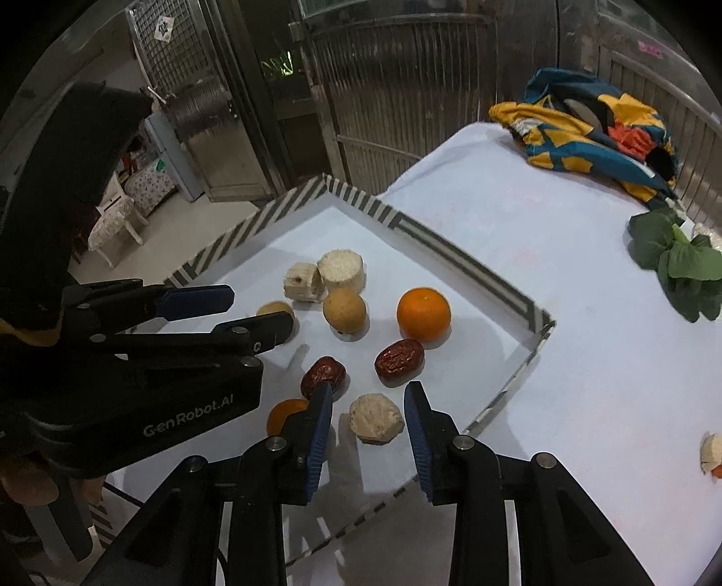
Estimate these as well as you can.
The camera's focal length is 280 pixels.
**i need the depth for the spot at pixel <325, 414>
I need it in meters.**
Estimated at 0.101m.

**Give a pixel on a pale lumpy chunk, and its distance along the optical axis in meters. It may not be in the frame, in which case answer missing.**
<376, 419>, 0.131m

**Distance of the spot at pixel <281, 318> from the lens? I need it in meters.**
Somewhere near 0.147m.

